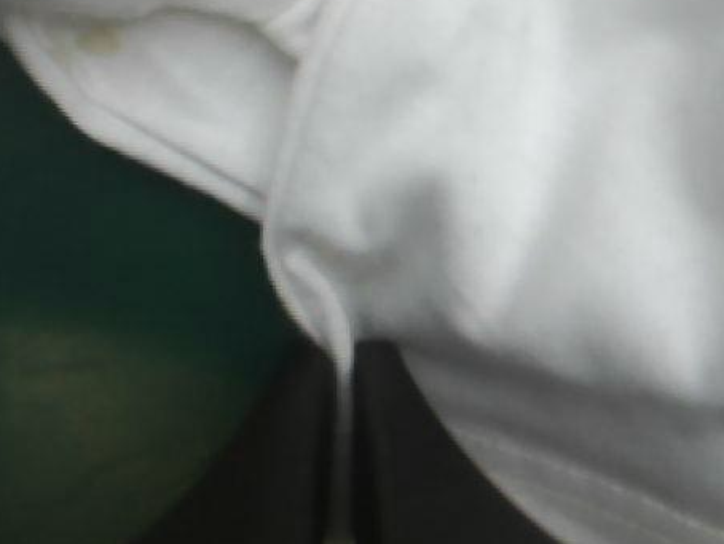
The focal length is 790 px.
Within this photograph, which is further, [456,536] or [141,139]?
[141,139]

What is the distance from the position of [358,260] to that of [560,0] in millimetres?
46

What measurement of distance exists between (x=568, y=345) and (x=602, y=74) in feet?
0.12

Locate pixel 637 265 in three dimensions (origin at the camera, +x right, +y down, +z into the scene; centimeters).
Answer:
(3.8, -0.1, 11.0)

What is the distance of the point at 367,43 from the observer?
0.10m

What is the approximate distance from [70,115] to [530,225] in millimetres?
64

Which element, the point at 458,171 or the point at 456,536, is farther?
the point at 458,171

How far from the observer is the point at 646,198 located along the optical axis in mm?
111

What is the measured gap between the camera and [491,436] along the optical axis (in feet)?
0.40

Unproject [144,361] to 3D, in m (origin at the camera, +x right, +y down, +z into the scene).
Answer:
(-0.032, 0.013, 0.118)

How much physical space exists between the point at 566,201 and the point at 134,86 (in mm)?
61

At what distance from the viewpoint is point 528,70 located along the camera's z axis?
0.11m

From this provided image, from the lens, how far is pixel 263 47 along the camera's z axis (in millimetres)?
104

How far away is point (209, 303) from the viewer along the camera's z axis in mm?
116

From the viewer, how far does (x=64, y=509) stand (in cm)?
12.4

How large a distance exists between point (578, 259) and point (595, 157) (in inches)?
0.58

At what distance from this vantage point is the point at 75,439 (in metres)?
0.12

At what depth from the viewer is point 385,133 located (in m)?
0.11

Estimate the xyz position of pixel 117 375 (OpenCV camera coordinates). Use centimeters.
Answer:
(-3.6, 1.5, 11.8)
